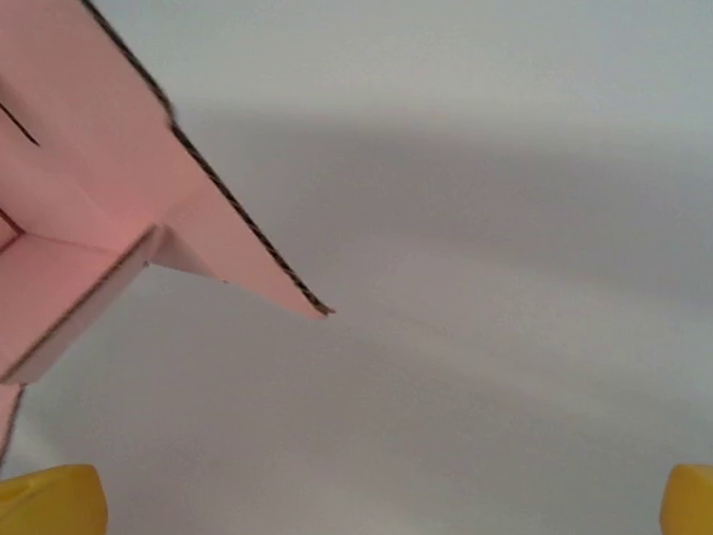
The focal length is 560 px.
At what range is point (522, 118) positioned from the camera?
336 mm

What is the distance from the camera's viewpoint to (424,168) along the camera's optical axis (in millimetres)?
338

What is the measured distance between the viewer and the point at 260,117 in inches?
16.80

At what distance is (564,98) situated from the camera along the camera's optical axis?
1.095 ft

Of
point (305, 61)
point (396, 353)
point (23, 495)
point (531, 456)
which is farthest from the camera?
point (305, 61)

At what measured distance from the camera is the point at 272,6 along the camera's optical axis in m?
0.52

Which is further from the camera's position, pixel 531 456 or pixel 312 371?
pixel 312 371

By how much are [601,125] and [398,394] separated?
19.0cm

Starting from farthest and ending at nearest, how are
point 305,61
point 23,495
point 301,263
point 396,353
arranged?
point 305,61 → point 301,263 → point 396,353 → point 23,495

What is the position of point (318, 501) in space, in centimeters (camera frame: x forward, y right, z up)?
(24.5, -1.6, -10.2)

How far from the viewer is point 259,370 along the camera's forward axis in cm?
29.5

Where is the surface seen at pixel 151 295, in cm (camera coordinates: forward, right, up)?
(35.5, -12.7, -1.8)

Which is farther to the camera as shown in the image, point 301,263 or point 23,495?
point 301,263

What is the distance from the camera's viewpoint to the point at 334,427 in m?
0.26

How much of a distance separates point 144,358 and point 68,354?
0.06 m

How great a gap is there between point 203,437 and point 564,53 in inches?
12.43

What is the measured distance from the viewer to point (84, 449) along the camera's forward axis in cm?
30.4

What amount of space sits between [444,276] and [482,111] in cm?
12.4

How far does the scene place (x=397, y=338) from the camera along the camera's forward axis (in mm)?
278

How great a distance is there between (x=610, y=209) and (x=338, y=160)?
17.2cm

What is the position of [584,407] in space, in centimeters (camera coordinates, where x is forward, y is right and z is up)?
(22.8, 9.5, -5.8)

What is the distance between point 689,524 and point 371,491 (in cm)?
17.1
